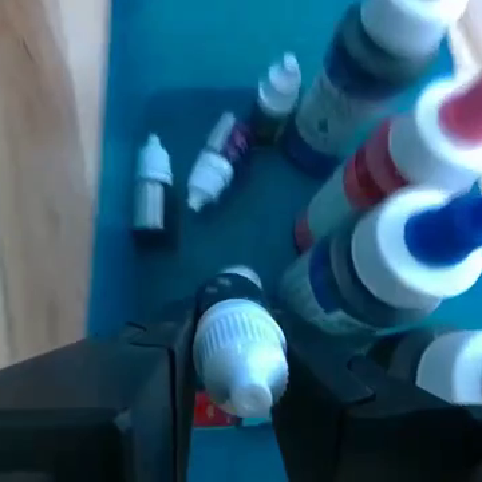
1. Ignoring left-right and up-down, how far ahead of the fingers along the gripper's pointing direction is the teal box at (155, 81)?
142 millimeters along the approach axis.
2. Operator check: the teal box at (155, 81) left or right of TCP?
The answer is left.
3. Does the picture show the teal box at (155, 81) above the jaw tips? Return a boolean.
True.
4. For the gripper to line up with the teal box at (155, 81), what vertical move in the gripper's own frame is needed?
Shift 55 millimeters up to line up.
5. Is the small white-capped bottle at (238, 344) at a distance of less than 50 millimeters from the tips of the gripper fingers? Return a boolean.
true
